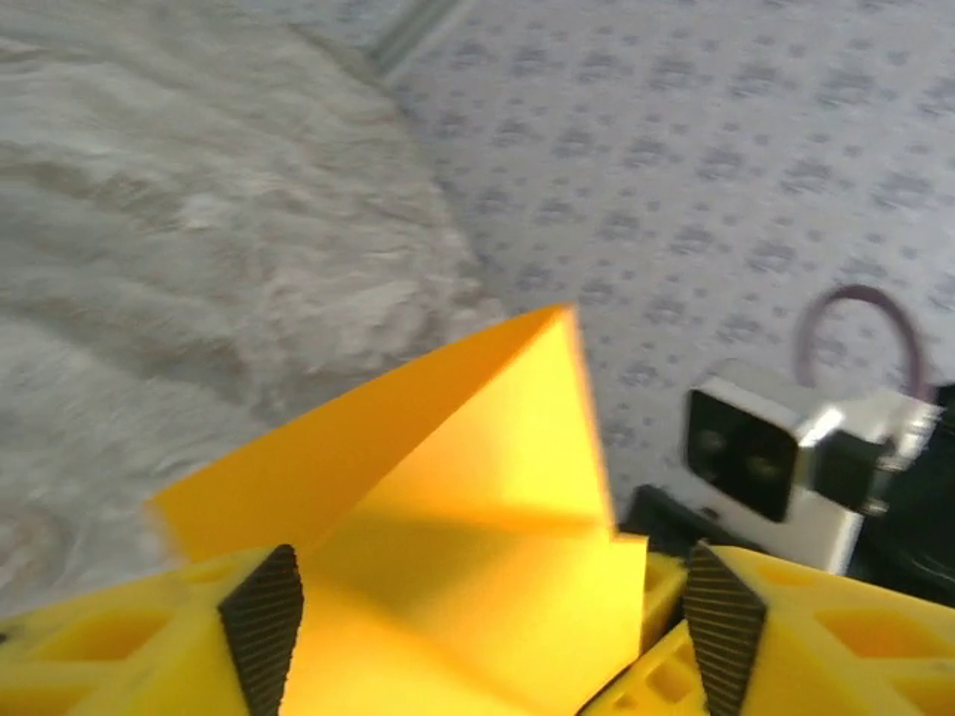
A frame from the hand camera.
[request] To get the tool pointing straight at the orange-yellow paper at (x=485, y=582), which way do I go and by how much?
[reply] left 0.1 in; down 1.0 in
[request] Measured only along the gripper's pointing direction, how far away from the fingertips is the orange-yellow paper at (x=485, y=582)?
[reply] 0.9 in
